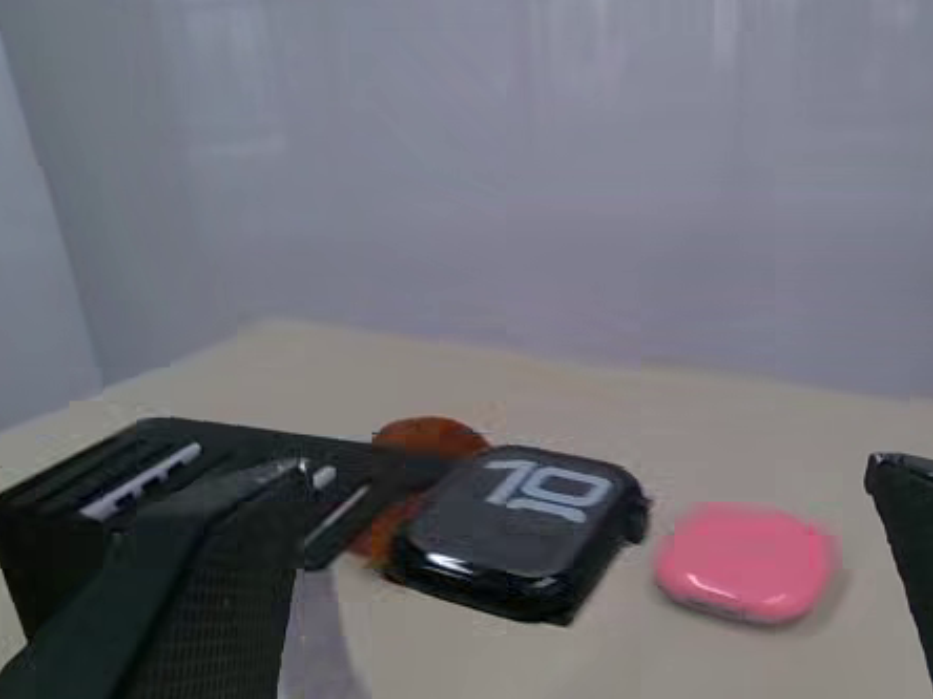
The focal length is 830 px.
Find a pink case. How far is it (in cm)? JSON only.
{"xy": [751, 563], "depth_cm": 39.6}
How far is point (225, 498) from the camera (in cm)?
8.3
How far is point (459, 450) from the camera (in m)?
0.481
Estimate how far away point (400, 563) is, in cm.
12.8
